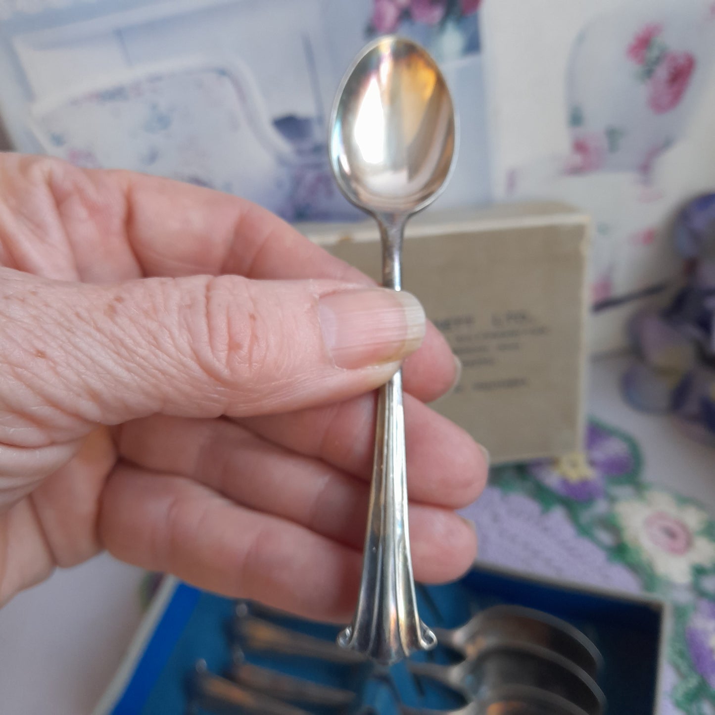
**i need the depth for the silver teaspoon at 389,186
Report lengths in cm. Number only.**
14.4

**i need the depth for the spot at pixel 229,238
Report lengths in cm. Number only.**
13.8

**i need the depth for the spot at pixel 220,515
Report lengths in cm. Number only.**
13.2

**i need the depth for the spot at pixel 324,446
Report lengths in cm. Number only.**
13.0

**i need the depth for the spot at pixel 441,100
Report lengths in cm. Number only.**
14.6

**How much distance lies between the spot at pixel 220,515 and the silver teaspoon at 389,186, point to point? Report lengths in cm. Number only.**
6.2

